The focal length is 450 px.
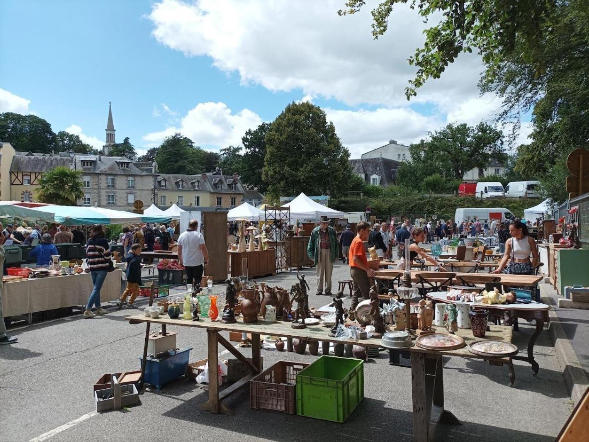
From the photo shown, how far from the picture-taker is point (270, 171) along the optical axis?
129 ft

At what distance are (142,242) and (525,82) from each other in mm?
14264

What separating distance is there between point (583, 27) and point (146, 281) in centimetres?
1269

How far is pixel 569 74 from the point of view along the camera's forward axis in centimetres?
1170

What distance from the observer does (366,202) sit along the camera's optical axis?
1768 inches

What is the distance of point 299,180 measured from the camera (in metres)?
38.9

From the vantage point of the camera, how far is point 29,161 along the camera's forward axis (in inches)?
2053

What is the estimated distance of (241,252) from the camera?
534 inches

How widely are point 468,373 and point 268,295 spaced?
2776 millimetres

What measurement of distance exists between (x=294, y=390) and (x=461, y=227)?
28826 mm

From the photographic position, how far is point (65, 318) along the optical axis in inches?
342

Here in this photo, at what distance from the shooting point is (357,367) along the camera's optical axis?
14.5 ft

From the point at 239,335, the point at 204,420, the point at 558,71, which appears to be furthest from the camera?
the point at 558,71

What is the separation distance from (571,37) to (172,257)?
1234 cm

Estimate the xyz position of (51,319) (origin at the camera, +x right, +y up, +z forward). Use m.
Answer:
(-4.61, -1.88, 8.54)

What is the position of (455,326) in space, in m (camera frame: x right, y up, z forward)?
(1.41, -0.92, 3.95)

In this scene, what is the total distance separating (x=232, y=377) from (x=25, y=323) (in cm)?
530

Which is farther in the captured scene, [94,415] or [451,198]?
[451,198]

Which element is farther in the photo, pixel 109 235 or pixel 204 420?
pixel 109 235

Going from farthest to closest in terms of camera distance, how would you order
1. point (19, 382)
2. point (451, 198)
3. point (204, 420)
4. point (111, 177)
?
point (111, 177) → point (451, 198) → point (19, 382) → point (204, 420)

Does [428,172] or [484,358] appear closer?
[484,358]

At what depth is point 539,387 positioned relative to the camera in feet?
16.2

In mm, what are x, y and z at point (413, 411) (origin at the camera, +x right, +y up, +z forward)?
(926, -1475, 3491)
